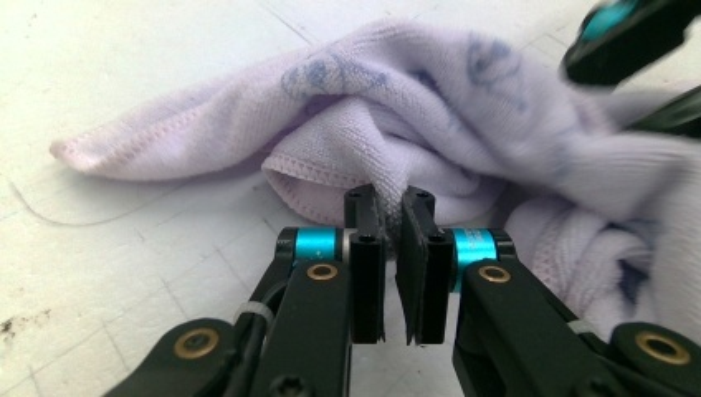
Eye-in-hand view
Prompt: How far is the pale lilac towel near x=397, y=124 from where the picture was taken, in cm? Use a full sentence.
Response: The estimated depth of the pale lilac towel near x=397, y=124 from the camera is 10.3 centimetres.

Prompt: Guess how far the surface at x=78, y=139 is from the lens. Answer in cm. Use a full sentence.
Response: The camera sees the surface at x=78, y=139 at a depth of 13.2 centimetres.

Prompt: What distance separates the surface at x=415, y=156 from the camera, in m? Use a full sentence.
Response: The range from the camera to the surface at x=415, y=156 is 0.105 metres.

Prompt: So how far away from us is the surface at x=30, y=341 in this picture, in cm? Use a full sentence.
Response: Seen from the camera, the surface at x=30, y=341 lies at a depth of 10.5 centimetres.

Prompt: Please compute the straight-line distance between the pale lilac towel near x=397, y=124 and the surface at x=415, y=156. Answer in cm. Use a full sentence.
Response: The estimated distance from the surface at x=415, y=156 to the pale lilac towel near x=397, y=124 is 1.1 centimetres.

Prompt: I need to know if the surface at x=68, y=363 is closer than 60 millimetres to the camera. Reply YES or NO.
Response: NO

